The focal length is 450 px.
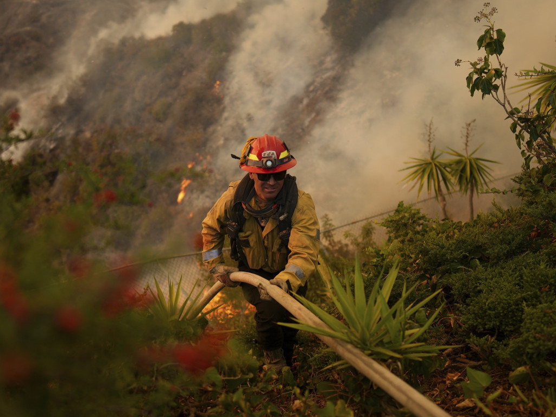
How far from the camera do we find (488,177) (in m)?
8.14

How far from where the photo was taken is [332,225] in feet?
30.7

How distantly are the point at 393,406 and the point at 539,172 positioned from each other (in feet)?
9.59

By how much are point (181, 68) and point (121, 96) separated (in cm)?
221

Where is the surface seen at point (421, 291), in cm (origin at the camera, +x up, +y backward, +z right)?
(-65, -356, 112)

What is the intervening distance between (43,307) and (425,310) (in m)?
2.92

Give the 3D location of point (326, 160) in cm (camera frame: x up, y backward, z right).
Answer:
(128, -1212, 130)

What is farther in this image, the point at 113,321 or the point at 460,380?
the point at 460,380

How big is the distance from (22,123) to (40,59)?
89.1 inches

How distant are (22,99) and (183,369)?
15.9 m

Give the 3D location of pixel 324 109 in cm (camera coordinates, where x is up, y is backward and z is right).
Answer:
(281, -1278, 133)

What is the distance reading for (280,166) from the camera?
11.2 feet

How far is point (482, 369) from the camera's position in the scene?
2.89 m

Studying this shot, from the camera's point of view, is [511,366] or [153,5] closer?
[511,366]

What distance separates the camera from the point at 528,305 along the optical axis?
275 cm

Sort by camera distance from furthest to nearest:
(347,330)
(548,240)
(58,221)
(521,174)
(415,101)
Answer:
(415,101), (521,174), (548,240), (347,330), (58,221)

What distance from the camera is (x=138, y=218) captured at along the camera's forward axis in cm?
1384

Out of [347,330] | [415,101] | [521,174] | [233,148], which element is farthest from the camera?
[233,148]

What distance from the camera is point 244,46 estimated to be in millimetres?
14043

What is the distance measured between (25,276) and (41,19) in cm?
1724

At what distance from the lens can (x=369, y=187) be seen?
11323 mm

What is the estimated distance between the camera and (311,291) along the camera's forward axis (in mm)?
6570
